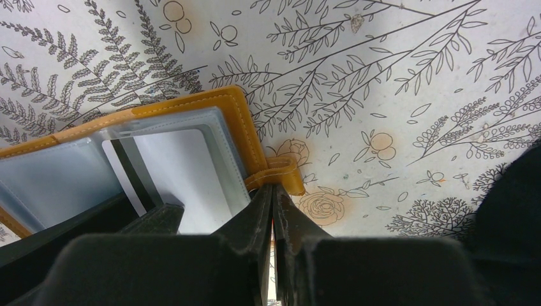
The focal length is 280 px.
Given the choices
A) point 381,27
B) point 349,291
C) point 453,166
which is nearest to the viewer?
point 349,291

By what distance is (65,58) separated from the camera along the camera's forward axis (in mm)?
129

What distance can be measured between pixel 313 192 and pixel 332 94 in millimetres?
57

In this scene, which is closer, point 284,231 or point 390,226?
point 284,231

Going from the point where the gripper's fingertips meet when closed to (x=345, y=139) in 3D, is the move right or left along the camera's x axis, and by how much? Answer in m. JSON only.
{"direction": "right", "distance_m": 0.036}

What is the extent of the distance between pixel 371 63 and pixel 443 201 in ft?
0.287

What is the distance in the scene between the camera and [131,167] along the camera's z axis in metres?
0.141

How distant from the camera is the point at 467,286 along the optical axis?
30mm

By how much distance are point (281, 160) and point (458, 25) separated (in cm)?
9.3

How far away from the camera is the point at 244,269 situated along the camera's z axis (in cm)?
4.7

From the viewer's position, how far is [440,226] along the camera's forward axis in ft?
0.517

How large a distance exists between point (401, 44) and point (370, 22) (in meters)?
0.015

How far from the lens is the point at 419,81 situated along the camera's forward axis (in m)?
0.117

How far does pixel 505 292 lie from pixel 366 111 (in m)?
0.126

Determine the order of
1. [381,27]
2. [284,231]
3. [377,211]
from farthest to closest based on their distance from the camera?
1. [377,211]
2. [381,27]
3. [284,231]

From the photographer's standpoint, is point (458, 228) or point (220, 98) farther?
point (458, 228)

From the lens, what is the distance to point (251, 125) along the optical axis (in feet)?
0.433

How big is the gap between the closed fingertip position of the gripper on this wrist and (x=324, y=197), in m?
0.031

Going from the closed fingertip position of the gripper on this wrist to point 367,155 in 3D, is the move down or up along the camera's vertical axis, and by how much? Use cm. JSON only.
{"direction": "up", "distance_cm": 1.8}

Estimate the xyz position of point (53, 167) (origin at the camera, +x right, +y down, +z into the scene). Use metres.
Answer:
(-0.117, 0.006, 0.146)

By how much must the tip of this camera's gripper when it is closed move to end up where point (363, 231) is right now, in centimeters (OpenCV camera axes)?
(5.5, 2.8, 1.7)

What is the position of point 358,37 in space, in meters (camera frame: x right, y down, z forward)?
(0.034, -0.048, 0.110)

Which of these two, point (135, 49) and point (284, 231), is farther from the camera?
point (135, 49)

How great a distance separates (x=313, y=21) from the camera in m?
0.110

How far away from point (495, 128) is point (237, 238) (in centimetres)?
12.6

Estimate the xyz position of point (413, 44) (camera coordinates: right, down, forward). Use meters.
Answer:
(0.056, -0.045, 0.109)

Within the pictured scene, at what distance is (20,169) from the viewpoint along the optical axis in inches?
5.77
